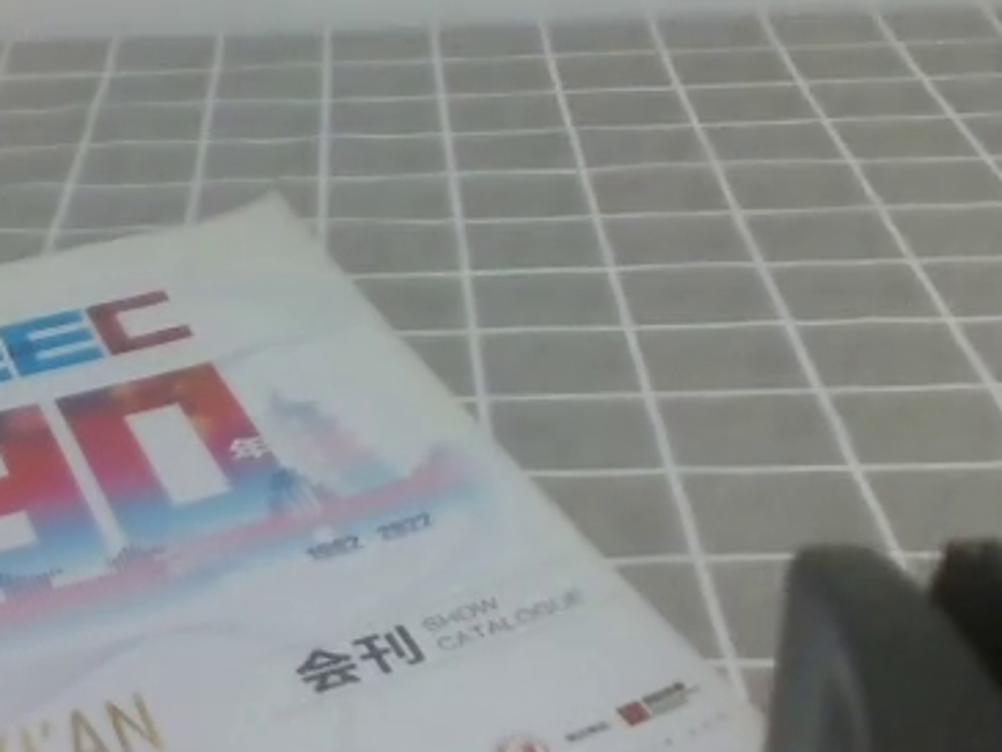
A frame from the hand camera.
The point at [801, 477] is 0 millimetres above the table.
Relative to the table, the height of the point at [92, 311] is 18 millimetres.
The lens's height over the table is 257 millimetres.
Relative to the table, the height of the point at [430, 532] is 17 millimetres.
